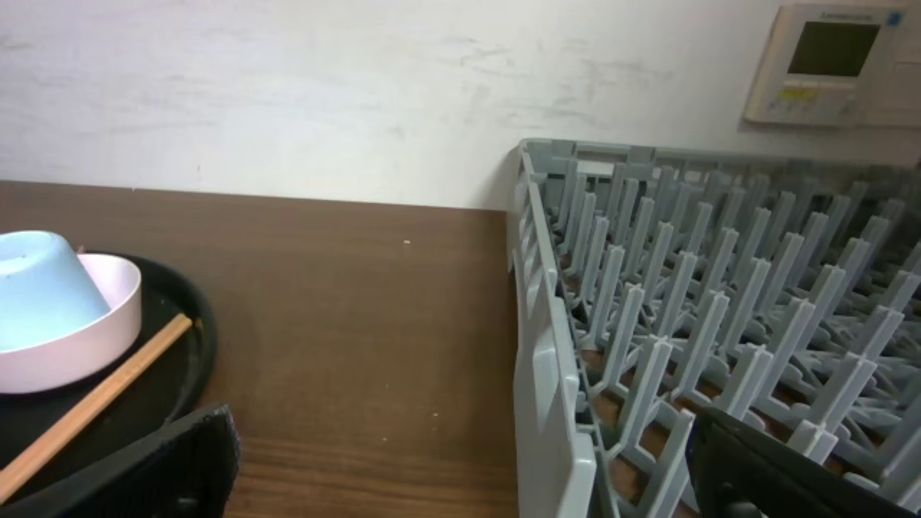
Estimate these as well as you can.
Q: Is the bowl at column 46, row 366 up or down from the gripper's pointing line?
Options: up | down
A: down
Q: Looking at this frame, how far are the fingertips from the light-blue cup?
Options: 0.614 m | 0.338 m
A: 0.338 m
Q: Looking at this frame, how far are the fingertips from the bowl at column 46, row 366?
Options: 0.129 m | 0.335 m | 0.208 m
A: 0.335 m
